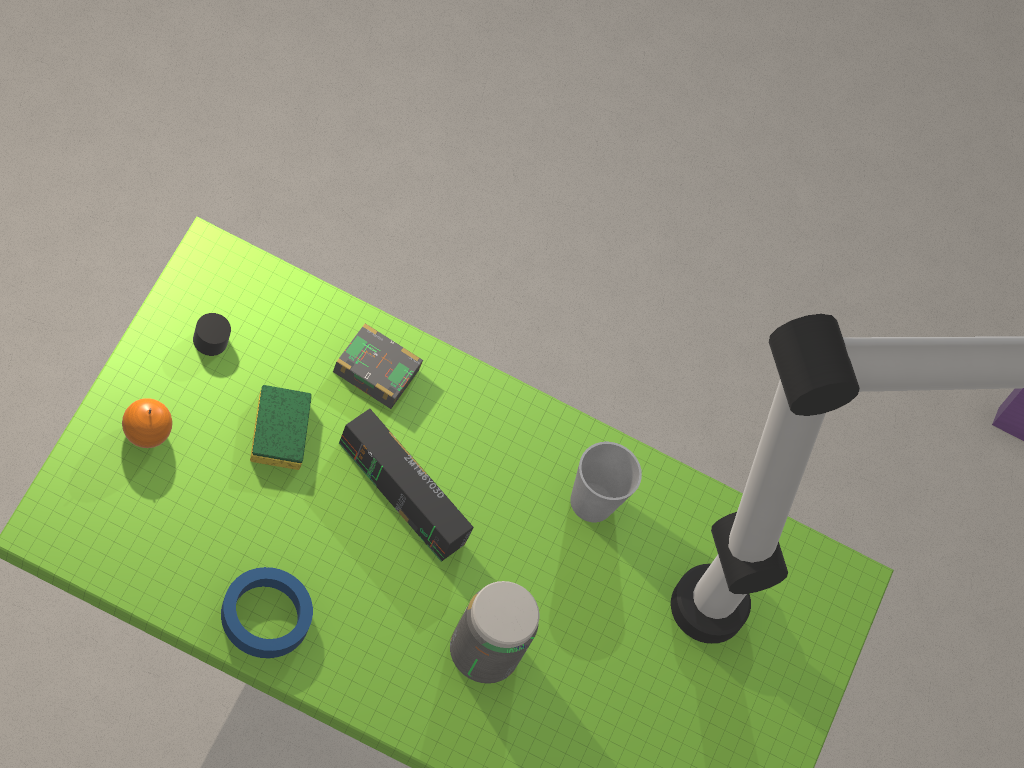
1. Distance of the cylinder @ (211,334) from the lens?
It's about 3.3 m away.
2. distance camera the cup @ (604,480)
Depth: 3.3 m.
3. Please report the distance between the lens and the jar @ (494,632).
Around 3.1 m.
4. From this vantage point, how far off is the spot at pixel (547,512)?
Roughly 3.3 m from the viewpoint.
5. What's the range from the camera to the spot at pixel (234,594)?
Maybe 3.1 m.
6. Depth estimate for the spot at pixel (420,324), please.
It's roughly 4.3 m from the lens.
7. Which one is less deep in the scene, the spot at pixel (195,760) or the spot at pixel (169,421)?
The nearer one is the spot at pixel (169,421).
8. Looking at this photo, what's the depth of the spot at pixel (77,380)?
The camera is 4.1 m from the spot at pixel (77,380).
